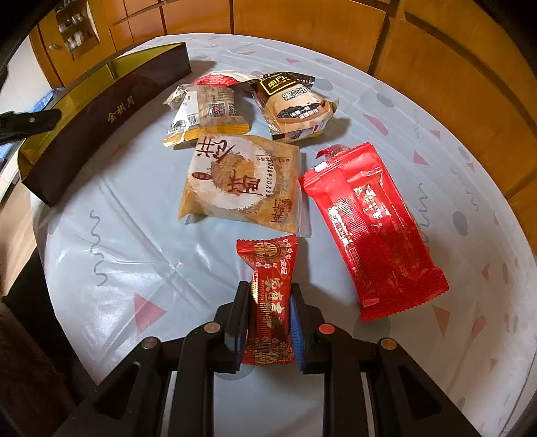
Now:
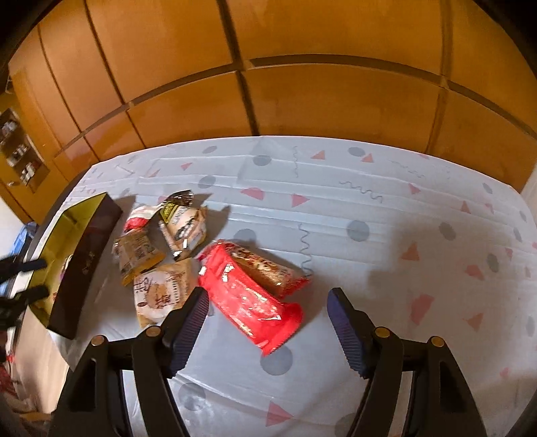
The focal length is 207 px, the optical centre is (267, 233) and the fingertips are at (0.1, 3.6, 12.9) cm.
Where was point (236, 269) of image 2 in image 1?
[388, 185]
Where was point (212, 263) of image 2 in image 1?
[349, 162]
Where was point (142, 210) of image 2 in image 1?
[230, 72]
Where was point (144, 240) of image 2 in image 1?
[229, 98]
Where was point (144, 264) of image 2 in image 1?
[218, 127]
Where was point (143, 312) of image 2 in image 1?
[200, 189]
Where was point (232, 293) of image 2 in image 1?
[370, 217]
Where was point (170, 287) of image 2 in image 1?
[261, 170]
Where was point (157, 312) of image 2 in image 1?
[227, 198]
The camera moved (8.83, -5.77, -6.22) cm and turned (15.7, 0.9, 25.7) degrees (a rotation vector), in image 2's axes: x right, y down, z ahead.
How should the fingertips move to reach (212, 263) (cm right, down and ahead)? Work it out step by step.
Same point in image 1: (349, 162)
Lens distortion: significant, but it mostly cancels in the depth
Corrected for the turn = (349, 162) rotated by (-15.7, -0.9, -25.7) degrees = (316, 195)
Shift in x = 316 - 212 = 104 px
Pixels from centre = 316 - 267 = 49 px
Depth = (focal length * move right - pixels from centre * move ahead) / shift = (207 * 8.83 - 49 * (-6.22)) / 104 = (1827.81 - (-304.78)) / 104 = 2132.59 / 104 = 20.5 cm
Right of the camera = (x - centre x) * depth / focal length = (212 - 267) * 20.5 / 207 = -5.4 cm
Down from the camera = (y - centre y) * depth / focal length = (263 - 233) * 20.5 / 207 = 3.0 cm
Offset = (right, down, depth) - fingertips = (-5.4, 3.0, 20.5) - (0.1, 3.6, 12.9) = (-5.5, -0.6, 7.6) cm
If I closed now, would that point be between the fingertips? no
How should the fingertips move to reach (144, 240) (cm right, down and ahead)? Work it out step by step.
Same point in image 1: (229, 98)
Lens distortion: too large to triangulate
Depth by eye ≈ 24.0 cm
Right of the camera ≈ -16.3 cm
Down from the camera ≈ 0.8 cm
Offset = (right, down, depth) - fingertips = (-16.3, 0.8, 24.0) - (0.1, 3.6, 12.9) = (-16.4, -2.8, 11.1) cm
If I closed now, would that point be between the fingertips? no
